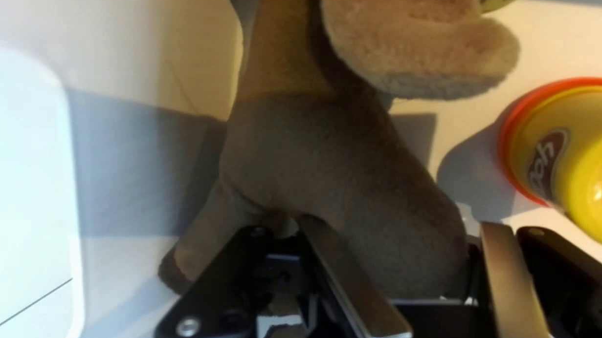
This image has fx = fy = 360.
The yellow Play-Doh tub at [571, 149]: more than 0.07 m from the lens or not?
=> yep
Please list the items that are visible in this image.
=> Brown plush toy, yellow tub, gripper jaws, white object
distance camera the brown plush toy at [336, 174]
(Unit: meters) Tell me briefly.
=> Looking through the camera, the brown plush toy at [336, 174] is about 0.114 m away.
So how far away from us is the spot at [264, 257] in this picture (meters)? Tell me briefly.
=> The spot at [264, 257] lies at roughly 0.110 m from the camera.
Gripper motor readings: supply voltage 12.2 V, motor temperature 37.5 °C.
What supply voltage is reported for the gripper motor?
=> The reported supply voltage is 12.2 V.
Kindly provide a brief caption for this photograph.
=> Gripper at a brown plush toy
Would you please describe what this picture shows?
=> A robotic gripper is positioned at a brown plush toy on a pale surface, with a yellow tub to the right and a white, round-cornered object to the left.
